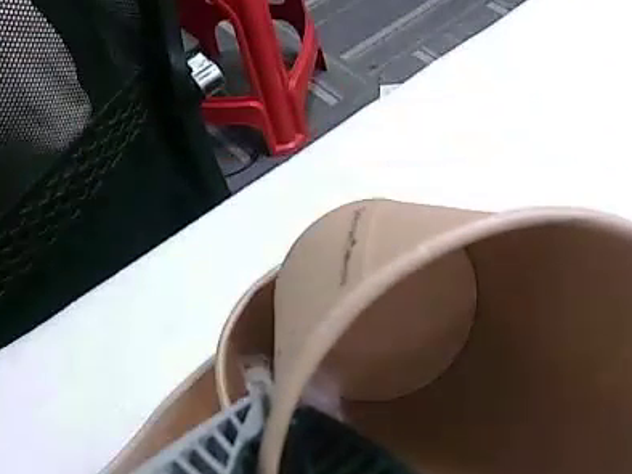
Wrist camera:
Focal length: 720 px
[request] Can you estimate how far point (x=31, y=204) is from point (x=63, y=118)?
a. 0.08 m
b. 0.05 m
c. 0.13 m
[reply] a.
[request] Can you estimate how far point (x=12, y=209) is from point (x=605, y=5)?
a. 0.27 m
b. 0.49 m
[reply] b.
[request] Can you estimate how far point (x=352, y=68) is from point (x=4, y=90)?
a. 1.01 m
b. 0.71 m
[reply] a.
[request] How far does point (x=352, y=68) lie from the point of view of this shot?
a. 0.88 m
b. 4.27 m
c. 1.49 m
d. 2.52 m
[reply] c.
[request] From this vantage point, how far off is point (x=605, y=5)?
a. 0.29 m
b. 0.94 m
c. 1.70 m
d. 0.52 m
[reply] d.
[request] I need to know: is point (x=12, y=209) over 0.28 m from the camera?
a. No
b. Yes
[reply] b.
[request] Report the depth value at point (x=63, y=118).
a. 2.65 m
b. 1.28 m
c. 0.62 m
[reply] c.
